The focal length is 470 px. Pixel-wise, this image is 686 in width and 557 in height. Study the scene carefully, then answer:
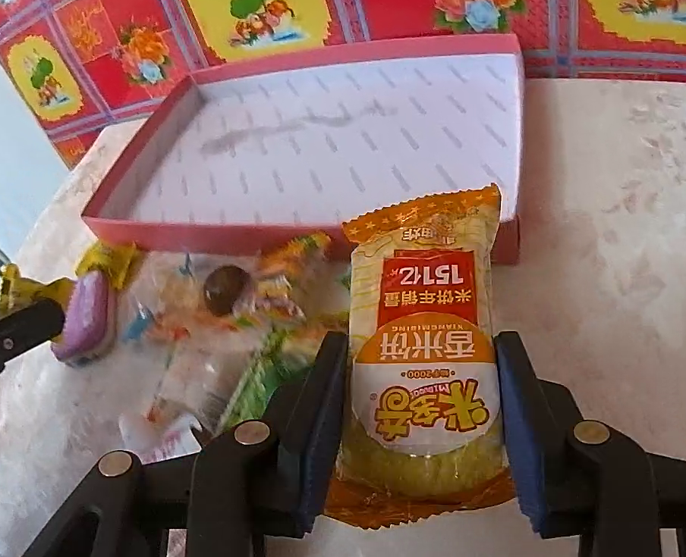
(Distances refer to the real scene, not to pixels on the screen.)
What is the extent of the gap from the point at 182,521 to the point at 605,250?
202 mm

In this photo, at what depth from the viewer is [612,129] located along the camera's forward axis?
0.234m

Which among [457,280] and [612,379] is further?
[612,379]

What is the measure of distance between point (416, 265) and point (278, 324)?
3.57 inches

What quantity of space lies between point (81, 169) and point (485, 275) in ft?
1.357

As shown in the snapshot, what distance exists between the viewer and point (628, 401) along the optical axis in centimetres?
15.2

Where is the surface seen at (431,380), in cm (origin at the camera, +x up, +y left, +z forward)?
(-2.4, -2.0, 10.6)

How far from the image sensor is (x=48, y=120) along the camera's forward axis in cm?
46.2

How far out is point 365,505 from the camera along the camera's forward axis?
0.336 ft

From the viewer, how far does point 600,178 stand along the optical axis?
8.55 inches

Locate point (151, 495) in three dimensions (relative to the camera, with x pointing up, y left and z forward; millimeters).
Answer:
(-40, 36, 74)

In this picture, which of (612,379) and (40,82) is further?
(40,82)

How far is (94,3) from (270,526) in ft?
1.408

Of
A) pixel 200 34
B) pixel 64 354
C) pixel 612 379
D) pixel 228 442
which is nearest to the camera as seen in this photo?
pixel 228 442

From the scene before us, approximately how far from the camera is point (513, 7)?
25.5 cm

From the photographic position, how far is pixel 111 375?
0.238 metres

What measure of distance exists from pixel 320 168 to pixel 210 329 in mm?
119

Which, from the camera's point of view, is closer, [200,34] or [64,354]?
[64,354]

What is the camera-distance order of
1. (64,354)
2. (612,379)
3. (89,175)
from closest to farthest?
(612,379) < (64,354) < (89,175)

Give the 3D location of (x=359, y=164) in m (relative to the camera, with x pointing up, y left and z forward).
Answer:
(0.068, -0.009, 0.275)

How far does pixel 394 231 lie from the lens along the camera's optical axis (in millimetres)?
137

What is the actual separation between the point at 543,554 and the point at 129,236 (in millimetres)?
279

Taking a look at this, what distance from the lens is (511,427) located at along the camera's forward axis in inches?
3.53
